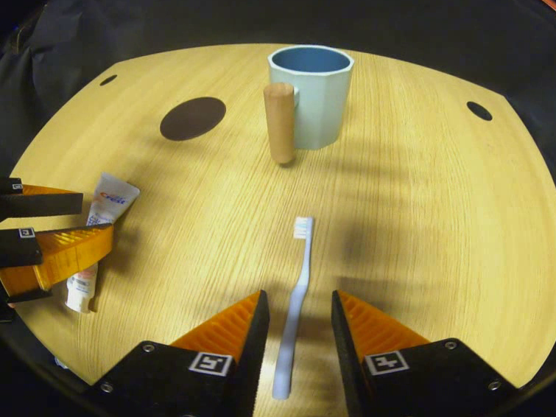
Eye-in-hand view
From the camera, how far is the dark round coaster near (193, 118)? I need it in millimetres.
Answer: ~267 millimeters
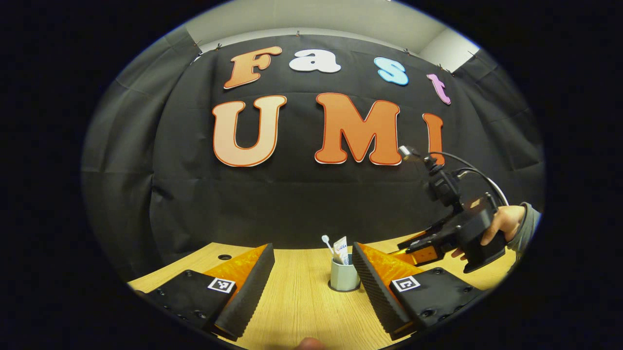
From the camera, how far is the cup near (344, 278)? I need it in millimetres.
Answer: ~310 millimeters
